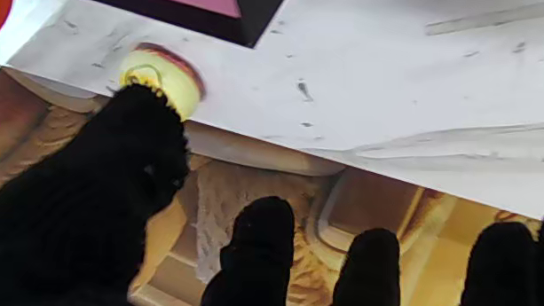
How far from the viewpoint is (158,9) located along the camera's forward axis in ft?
0.90

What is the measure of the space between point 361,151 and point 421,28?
18.3cm

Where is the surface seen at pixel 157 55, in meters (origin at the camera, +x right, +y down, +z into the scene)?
(-0.107, -0.092, 0.465)

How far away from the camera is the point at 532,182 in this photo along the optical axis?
36.9 cm

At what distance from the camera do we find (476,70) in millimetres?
297

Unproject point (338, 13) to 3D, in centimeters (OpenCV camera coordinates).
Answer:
(4.4, -9.0, 31.2)

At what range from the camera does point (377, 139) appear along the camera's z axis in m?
0.42

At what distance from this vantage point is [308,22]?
33.6 cm

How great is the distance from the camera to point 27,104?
36.76 inches

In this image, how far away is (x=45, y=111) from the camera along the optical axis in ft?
3.05

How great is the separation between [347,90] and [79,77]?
418 millimetres

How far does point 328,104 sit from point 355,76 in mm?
55

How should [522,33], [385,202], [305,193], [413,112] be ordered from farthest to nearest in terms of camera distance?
1. [305,193]
2. [385,202]
3. [413,112]
4. [522,33]

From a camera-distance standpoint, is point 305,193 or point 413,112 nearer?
point 413,112

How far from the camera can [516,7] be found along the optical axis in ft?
0.80

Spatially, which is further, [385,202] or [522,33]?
[385,202]

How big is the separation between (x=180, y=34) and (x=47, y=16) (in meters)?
0.20

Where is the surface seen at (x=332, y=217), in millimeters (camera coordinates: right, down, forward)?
(73, 77, 575)

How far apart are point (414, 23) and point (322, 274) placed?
0.33 m

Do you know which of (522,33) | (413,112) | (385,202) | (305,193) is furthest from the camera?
(305,193)

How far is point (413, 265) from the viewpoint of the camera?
1.655 ft

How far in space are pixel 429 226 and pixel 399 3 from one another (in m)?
0.32
